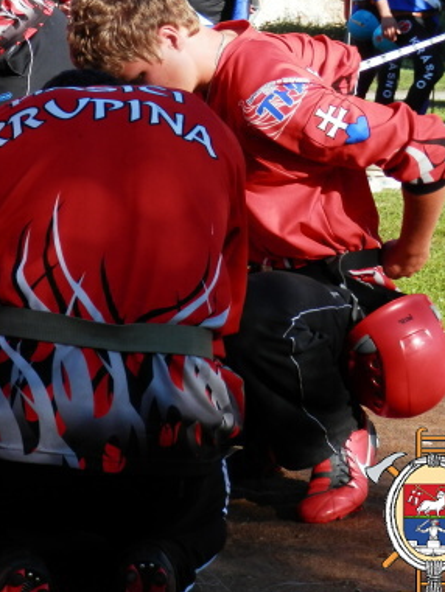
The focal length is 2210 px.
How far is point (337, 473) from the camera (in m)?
4.329
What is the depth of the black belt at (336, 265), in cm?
450.0
